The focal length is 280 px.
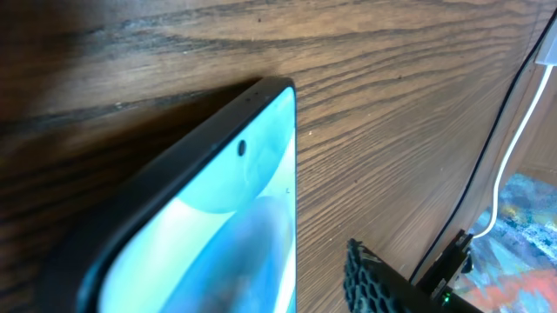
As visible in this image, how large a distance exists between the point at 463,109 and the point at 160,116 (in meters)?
0.244

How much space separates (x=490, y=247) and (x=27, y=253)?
1.109m

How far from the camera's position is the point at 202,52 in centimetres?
7.2

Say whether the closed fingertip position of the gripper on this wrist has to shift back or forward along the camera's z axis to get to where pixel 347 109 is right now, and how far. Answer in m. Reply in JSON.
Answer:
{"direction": "forward", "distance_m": 0.027}

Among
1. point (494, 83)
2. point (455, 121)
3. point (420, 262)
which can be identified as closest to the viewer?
point (455, 121)

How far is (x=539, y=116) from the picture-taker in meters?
0.599

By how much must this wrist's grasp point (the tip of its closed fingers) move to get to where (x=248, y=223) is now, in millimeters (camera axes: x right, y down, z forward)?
(-7, -16, -20)

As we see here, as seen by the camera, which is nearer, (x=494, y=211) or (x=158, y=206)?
(x=158, y=206)

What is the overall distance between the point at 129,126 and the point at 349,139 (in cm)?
9.5

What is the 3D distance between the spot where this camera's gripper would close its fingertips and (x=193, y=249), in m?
0.042

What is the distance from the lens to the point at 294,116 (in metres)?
0.083

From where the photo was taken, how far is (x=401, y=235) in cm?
25.2

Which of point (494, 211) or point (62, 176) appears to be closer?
point (62, 176)

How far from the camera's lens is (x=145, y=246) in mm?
48

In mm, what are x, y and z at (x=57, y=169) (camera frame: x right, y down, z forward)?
(-48, 3, 60)

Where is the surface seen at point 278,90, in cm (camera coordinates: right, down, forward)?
(0.0, -1.8, 7.6)

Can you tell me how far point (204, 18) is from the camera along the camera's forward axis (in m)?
0.069

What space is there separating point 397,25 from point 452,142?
0.164 meters

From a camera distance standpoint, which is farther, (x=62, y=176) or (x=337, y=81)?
(x=337, y=81)

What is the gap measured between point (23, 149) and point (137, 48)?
0.030 metres

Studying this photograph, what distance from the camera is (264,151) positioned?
7.4cm

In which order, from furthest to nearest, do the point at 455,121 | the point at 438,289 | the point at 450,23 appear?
the point at 438,289
the point at 455,121
the point at 450,23

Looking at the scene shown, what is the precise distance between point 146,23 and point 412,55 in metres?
0.127

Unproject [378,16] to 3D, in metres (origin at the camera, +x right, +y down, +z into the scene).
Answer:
(0.039, -0.057, 0.112)

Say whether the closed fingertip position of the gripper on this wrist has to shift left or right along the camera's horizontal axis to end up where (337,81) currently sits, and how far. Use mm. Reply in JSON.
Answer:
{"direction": "right", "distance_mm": 24}

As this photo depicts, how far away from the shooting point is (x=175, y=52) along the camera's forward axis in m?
0.067

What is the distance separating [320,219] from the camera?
0.144 m
